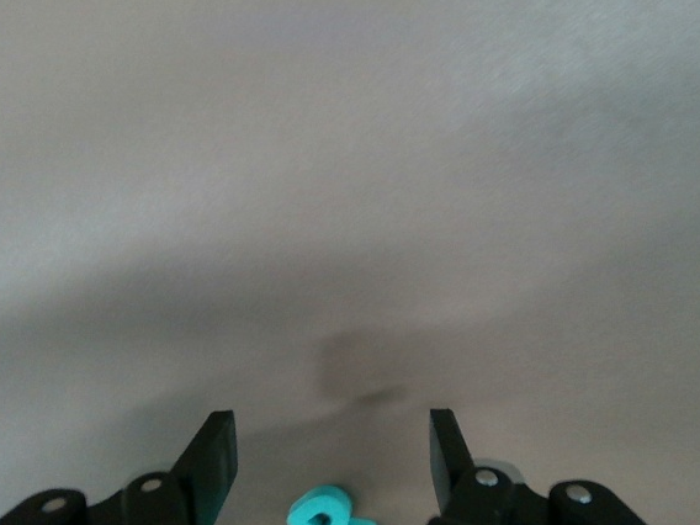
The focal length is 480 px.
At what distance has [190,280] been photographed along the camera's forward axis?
0.663 ft

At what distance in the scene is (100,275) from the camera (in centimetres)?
20.6

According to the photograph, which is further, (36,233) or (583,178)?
(36,233)

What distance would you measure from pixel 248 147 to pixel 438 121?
0.075m

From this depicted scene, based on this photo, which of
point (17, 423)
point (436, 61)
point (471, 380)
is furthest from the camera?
point (17, 423)

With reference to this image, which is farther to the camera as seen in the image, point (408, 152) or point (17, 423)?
point (17, 423)

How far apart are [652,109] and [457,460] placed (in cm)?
14.5

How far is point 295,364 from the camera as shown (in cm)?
20.4

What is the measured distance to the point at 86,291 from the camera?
0.683ft

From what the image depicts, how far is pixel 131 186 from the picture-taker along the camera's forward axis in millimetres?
198

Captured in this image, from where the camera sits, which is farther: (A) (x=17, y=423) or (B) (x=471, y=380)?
(A) (x=17, y=423)

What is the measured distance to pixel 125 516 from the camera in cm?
10.2

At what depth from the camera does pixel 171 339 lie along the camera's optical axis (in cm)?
20.8

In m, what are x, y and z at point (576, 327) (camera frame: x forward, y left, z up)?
(0.188, -0.091, -0.026)

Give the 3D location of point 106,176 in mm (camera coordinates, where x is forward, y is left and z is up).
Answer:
(198, 101, 35)

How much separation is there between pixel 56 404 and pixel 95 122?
12.7cm

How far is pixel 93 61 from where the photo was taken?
19.1 centimetres

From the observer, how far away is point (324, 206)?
0.191m

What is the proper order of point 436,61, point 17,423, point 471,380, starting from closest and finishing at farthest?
point 436,61 → point 471,380 → point 17,423

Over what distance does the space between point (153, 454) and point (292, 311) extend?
0.312 ft

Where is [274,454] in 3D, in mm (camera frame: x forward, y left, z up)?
(212, 33, -84)

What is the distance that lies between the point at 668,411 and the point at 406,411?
10.7 centimetres
